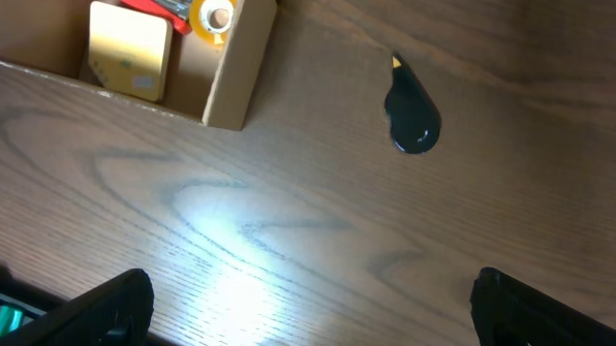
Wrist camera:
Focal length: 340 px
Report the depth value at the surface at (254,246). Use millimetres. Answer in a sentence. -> The estimated depth of the surface at (254,246) from the camera is 361 mm.
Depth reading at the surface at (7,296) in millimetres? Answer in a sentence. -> The range from the camera to the surface at (7,296) is 364 mm.
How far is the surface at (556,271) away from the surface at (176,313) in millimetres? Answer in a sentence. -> The surface at (556,271) and the surface at (176,313) sit about 409 mm from each other.
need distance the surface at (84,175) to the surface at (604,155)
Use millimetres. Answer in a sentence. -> The surface at (84,175) and the surface at (604,155) sit about 543 mm from each other.
